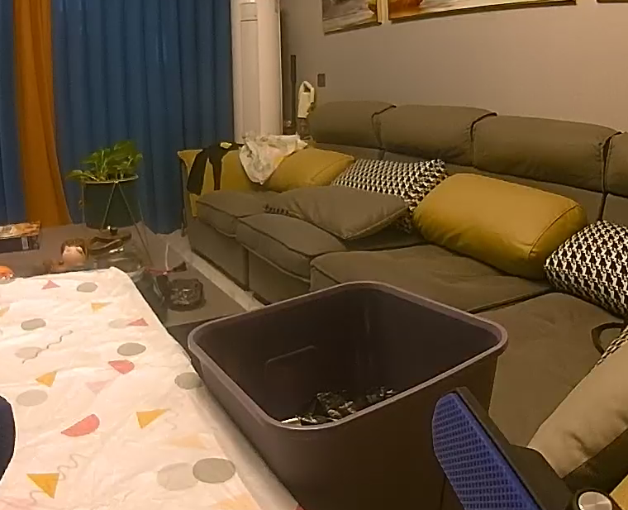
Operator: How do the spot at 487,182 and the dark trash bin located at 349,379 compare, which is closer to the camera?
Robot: dark trash bin located at 349,379
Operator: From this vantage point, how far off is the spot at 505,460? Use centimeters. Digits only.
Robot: 8.5
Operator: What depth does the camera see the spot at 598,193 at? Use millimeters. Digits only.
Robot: 1608
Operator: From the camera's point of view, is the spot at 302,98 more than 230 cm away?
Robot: Yes.
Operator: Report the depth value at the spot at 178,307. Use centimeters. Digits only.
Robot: 125.0
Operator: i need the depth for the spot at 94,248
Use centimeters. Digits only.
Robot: 109.8
